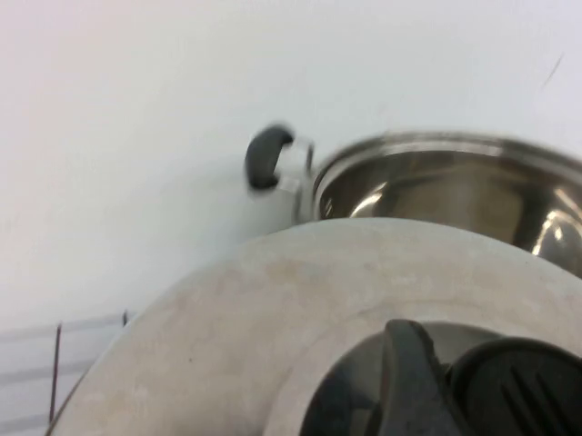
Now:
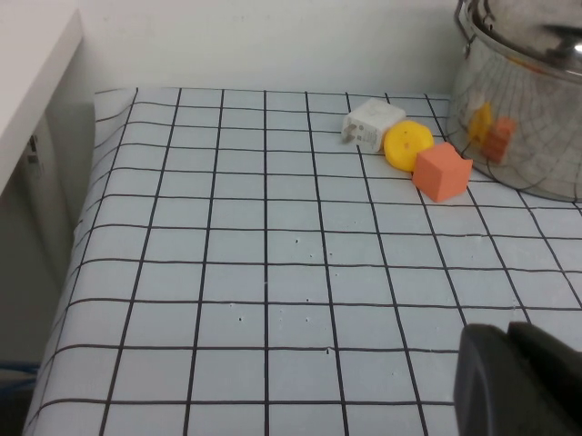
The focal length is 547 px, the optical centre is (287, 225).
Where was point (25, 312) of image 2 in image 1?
out of view
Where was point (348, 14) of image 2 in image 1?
[164, 207]
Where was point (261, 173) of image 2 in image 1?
out of view
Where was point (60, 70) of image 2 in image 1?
out of view
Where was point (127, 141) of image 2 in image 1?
out of view
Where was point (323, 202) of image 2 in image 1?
out of view
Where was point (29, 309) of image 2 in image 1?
out of view
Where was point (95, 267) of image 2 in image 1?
out of view
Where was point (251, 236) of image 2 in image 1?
out of view
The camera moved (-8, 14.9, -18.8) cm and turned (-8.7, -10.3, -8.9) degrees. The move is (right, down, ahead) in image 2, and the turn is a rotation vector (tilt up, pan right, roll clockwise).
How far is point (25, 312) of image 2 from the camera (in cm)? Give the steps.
In image 1: out of view, so can't triangulate
Depth: about 81.6 cm
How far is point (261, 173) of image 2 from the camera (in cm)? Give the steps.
In image 1: out of view, so can't triangulate
Depth: about 52.5 cm
